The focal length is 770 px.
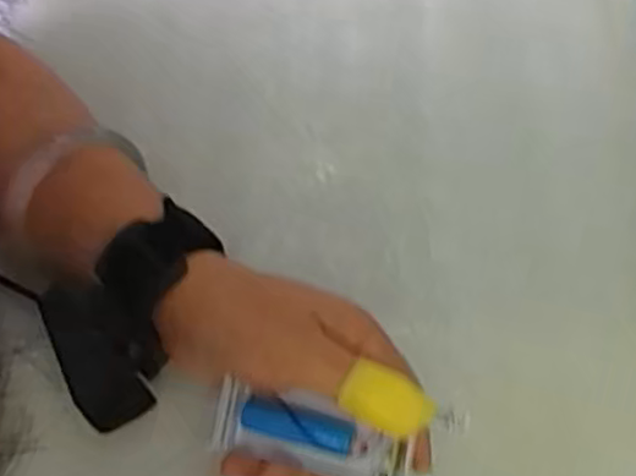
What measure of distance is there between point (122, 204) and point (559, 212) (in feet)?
0.73

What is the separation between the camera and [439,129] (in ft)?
1.41

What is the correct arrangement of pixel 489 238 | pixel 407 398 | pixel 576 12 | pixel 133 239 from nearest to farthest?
pixel 407 398
pixel 133 239
pixel 489 238
pixel 576 12

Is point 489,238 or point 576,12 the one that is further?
point 576,12

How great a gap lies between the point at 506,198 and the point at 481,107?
5.8 centimetres

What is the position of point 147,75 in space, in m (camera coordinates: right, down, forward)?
(-0.095, -0.090, 0.429)

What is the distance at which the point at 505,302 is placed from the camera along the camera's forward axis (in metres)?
0.40

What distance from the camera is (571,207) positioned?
406 mm

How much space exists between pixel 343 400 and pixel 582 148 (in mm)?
210

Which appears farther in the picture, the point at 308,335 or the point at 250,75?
the point at 250,75

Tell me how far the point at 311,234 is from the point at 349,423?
125mm

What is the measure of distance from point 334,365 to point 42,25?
259 mm

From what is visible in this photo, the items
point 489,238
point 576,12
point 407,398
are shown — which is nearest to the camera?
point 407,398

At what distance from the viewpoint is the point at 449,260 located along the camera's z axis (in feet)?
1.33

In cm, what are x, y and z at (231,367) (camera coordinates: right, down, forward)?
(-3.4, 5.2, 30.6)

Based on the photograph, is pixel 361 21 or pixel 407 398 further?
pixel 361 21

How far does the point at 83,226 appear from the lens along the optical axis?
1.173 ft

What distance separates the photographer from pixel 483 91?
0.44 metres

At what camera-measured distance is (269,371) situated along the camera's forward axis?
0.30 m

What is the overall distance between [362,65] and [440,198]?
0.301 feet

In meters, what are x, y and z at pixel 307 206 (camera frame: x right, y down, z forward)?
(-0.006, -0.017, 0.416)

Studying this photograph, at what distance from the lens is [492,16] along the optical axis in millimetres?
452

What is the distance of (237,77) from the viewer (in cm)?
43.4
